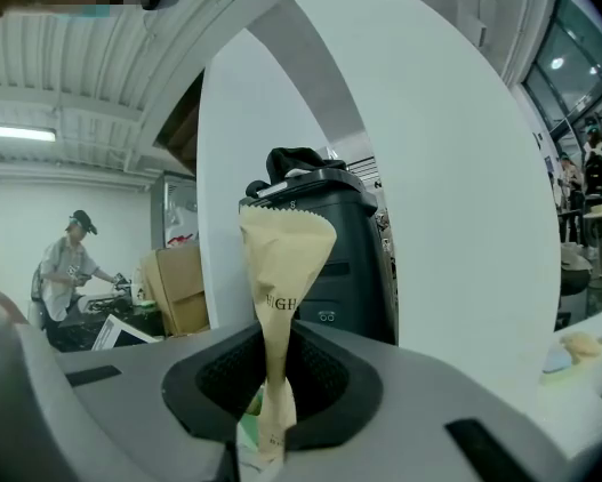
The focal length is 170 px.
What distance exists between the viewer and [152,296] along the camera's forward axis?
77.8cm

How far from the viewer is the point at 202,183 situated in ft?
2.536

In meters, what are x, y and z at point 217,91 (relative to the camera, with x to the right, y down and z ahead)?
(-0.541, -1.016, 0.850)

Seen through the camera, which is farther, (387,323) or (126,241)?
(126,241)

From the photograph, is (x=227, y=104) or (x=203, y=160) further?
(x=227, y=104)

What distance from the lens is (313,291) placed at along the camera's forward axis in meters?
0.577

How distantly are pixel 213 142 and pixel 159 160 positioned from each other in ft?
6.596

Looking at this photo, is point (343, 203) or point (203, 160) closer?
point (343, 203)

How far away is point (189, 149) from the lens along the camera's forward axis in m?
1.800

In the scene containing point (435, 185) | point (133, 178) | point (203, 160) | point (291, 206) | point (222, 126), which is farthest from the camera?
point (133, 178)

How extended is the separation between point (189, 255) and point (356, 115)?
5986 mm

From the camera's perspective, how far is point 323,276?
0.565m

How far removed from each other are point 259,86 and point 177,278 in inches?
72.00

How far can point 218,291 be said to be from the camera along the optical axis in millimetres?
761

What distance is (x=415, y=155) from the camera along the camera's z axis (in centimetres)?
16.2

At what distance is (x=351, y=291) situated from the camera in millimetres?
534

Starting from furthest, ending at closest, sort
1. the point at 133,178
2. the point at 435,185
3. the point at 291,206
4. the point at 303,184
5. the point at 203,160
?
the point at 133,178 > the point at 203,160 > the point at 291,206 > the point at 303,184 > the point at 435,185

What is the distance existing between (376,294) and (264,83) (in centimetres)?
210.0

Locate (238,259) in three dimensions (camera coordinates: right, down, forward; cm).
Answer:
(-33.6, 10.4, 88.5)

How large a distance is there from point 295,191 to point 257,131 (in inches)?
37.70

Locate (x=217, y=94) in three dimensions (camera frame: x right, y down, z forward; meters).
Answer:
(-0.537, -0.993, 0.851)

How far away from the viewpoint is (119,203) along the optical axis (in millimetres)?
1958

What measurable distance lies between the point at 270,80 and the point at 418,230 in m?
2.310
